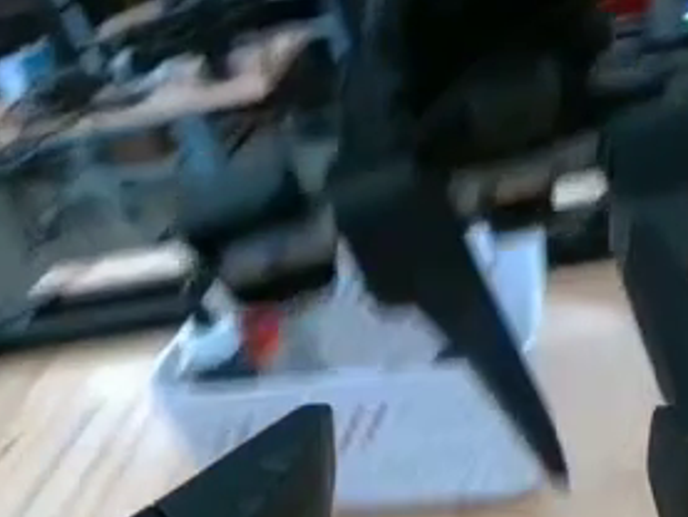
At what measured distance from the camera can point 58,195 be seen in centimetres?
351.8

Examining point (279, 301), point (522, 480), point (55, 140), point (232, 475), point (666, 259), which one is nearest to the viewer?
point (232, 475)

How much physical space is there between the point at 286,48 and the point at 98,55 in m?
0.527

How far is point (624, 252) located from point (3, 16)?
13.009 feet

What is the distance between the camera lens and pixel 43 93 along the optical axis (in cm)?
219.4

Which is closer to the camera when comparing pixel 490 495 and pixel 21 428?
pixel 490 495

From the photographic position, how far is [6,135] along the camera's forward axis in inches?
82.47

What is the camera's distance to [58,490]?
49.8 cm

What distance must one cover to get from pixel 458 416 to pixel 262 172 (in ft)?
0.631

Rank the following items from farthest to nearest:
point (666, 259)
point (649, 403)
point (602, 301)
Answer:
point (602, 301) → point (649, 403) → point (666, 259)

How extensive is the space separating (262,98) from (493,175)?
1.857m

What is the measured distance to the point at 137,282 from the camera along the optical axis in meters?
0.737

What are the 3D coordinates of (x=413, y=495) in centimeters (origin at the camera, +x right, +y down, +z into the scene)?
(3.5, 11.8, 39.2)

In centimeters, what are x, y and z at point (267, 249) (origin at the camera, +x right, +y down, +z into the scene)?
(-2.1, -0.2, 22.6)

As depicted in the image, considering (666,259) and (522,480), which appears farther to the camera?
(522,480)

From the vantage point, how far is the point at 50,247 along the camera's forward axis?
348.6 cm

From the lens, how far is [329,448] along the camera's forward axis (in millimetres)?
104

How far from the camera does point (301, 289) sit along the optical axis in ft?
0.821

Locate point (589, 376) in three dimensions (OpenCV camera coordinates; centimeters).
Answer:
(14.7, 7.0, 46.5)

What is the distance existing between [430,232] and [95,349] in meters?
0.524

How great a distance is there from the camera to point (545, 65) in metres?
0.206

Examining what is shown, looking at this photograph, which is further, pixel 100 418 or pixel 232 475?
pixel 100 418

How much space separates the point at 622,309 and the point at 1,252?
3.587 meters
